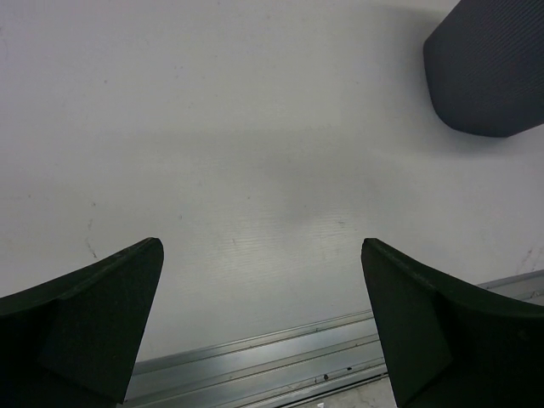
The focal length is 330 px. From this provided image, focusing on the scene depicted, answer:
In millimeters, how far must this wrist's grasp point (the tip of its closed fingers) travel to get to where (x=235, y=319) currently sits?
244

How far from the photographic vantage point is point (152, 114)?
1.289 ft

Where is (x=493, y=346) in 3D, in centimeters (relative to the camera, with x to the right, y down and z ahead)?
(4.0, 2.5, 6.0)

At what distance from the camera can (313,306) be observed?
39.6cm

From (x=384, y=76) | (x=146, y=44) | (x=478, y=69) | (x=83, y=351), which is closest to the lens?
(x=83, y=351)

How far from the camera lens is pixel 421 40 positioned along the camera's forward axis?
56.6cm

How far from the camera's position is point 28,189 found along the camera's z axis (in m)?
0.335

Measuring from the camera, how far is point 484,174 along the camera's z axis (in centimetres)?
53.2

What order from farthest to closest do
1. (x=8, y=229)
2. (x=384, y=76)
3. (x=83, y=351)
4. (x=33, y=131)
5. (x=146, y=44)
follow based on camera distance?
(x=384, y=76)
(x=146, y=44)
(x=33, y=131)
(x=8, y=229)
(x=83, y=351)

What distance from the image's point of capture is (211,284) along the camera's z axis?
367mm

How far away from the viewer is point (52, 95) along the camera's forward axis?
1.193 feet

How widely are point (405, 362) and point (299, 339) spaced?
0.979 feet

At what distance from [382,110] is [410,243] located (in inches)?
7.97

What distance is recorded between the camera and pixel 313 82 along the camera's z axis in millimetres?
475

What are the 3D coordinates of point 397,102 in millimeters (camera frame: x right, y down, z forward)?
(191, -165, 513)

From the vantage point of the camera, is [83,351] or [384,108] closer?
[83,351]

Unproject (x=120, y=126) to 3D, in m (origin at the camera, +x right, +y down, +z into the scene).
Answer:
(-0.177, -0.094, 0.378)

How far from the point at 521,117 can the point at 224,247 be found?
46.3 centimetres

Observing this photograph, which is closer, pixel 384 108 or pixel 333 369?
pixel 333 369

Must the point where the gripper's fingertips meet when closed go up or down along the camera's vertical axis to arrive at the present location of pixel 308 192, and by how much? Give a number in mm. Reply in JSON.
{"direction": "up", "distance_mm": 37}

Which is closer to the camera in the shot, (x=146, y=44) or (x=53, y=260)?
(x=53, y=260)

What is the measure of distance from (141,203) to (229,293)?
139 millimetres

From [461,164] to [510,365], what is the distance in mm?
538

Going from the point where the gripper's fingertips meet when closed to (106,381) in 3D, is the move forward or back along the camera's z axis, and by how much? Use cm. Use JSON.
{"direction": "back", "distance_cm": 4.8}

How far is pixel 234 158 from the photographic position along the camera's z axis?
1.347 feet

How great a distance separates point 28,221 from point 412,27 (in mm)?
631

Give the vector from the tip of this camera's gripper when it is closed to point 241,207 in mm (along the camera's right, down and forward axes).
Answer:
(-33, -17, 249)
